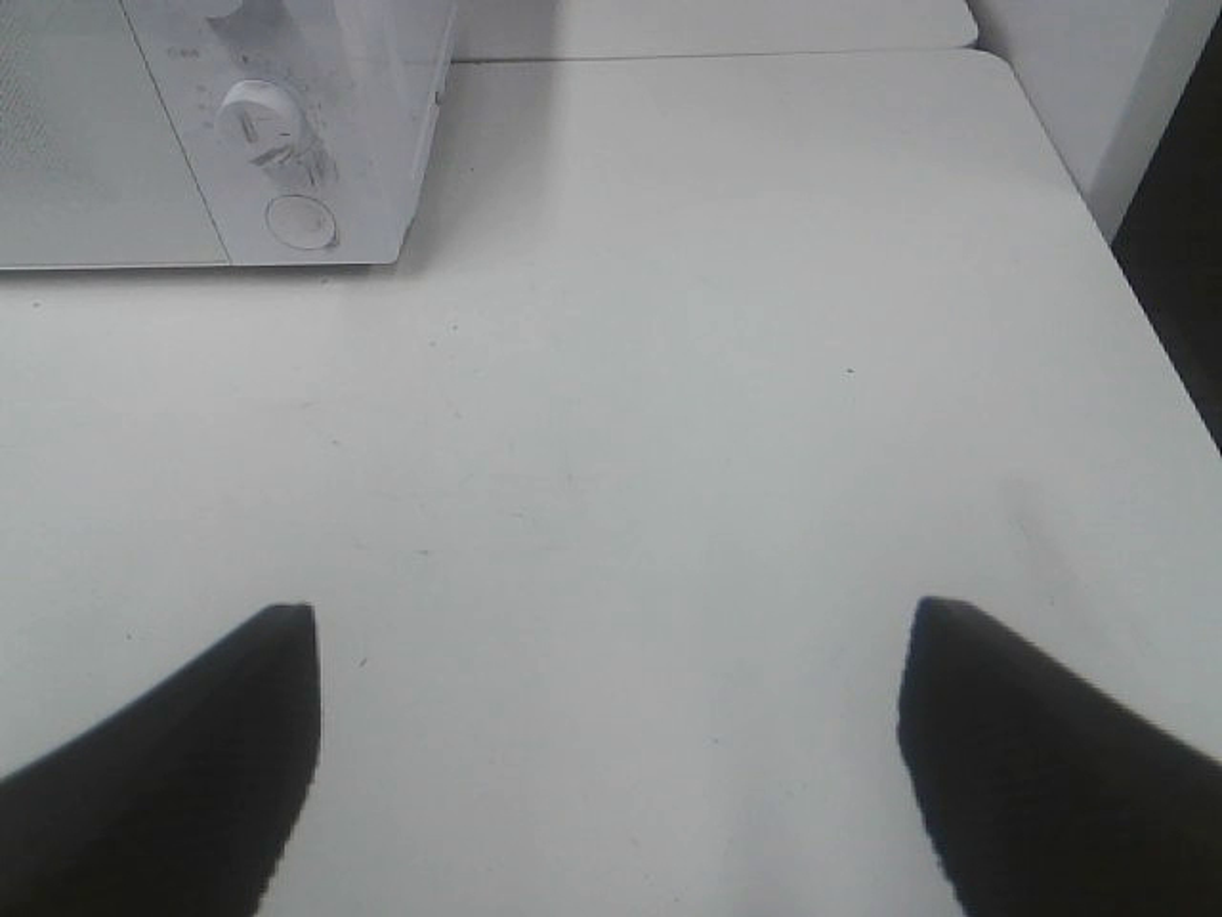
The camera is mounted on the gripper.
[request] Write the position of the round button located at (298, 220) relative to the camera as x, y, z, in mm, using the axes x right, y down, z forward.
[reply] (-163, -105, 501)
